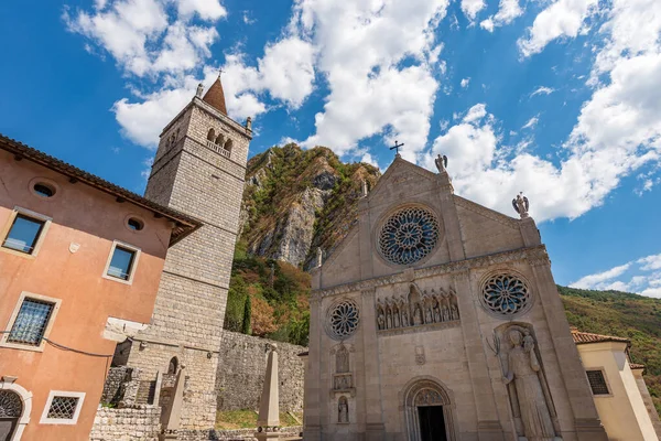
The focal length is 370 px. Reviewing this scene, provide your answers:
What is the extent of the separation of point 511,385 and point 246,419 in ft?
55.4

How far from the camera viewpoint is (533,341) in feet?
45.0

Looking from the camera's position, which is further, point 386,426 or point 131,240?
point 386,426

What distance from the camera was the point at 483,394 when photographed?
13.9m

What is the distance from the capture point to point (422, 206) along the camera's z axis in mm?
19047

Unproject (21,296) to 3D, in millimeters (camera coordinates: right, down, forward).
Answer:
(-7918, 1934, 9391)

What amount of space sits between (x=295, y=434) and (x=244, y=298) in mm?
16804

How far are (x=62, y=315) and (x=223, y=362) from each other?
16.5m

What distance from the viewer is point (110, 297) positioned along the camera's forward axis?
1088 centimetres

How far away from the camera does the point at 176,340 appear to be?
1889 cm

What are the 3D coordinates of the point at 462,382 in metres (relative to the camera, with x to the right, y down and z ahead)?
(5.21, 6.39, 14.52)

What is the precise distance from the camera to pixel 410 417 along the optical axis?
15180 mm

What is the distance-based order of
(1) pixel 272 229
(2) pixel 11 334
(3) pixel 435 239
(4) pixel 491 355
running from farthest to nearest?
1. (1) pixel 272 229
2. (3) pixel 435 239
3. (4) pixel 491 355
4. (2) pixel 11 334

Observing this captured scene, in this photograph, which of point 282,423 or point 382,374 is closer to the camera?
point 382,374

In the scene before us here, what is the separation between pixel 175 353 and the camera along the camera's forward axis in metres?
18.5

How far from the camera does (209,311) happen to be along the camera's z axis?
68.9 ft

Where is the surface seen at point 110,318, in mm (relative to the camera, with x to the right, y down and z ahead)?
(-6386, 2833, 10648)

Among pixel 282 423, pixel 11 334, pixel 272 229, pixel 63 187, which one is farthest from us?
pixel 272 229

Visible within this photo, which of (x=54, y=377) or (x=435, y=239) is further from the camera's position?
(x=435, y=239)

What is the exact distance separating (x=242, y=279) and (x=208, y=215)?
26.4 m

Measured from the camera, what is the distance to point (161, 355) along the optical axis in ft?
58.9

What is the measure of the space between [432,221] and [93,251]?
47.2ft

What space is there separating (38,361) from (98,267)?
2.77 metres
